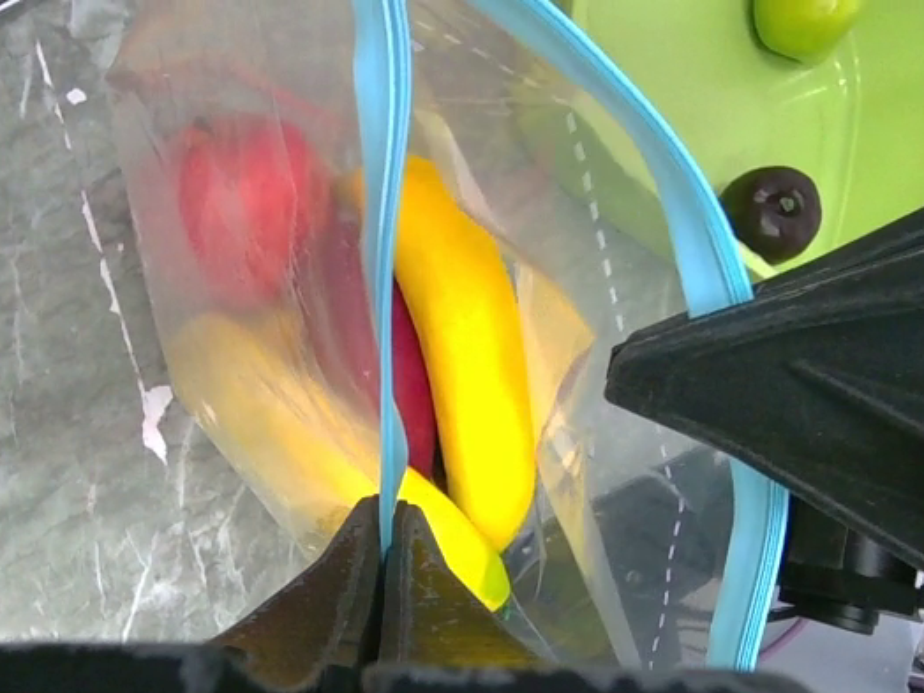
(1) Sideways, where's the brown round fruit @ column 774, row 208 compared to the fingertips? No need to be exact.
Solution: Right by 22 centimeters.
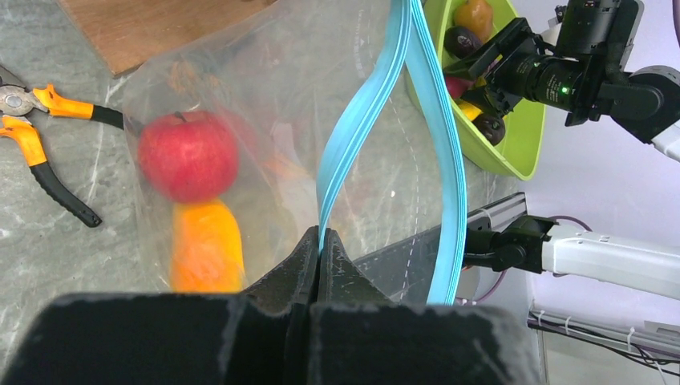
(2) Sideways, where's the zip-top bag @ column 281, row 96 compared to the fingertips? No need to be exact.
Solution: Left by 6 centimeters.
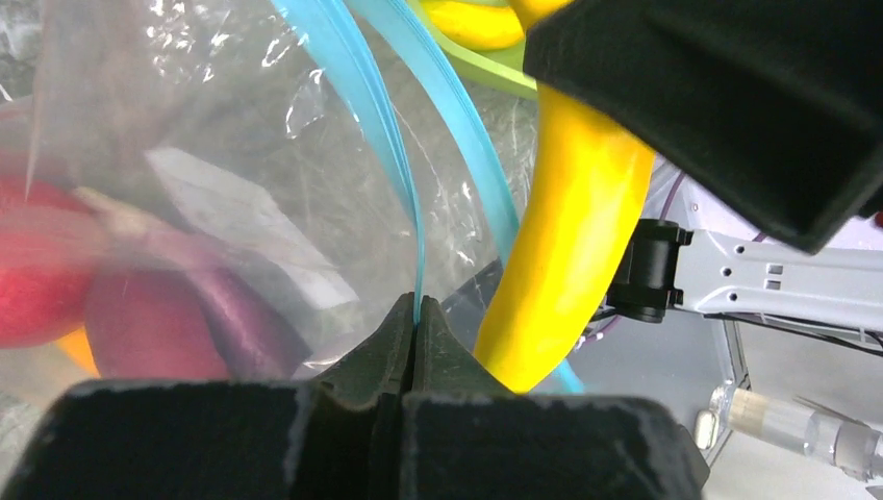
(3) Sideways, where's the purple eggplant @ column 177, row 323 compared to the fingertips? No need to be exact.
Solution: Left by 15 centimeters.
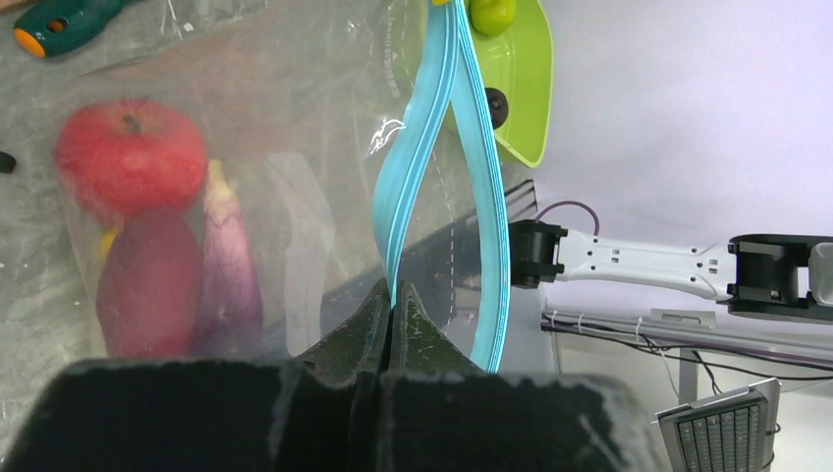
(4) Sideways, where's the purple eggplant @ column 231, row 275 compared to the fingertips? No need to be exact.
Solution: Left by 14 centimeters.
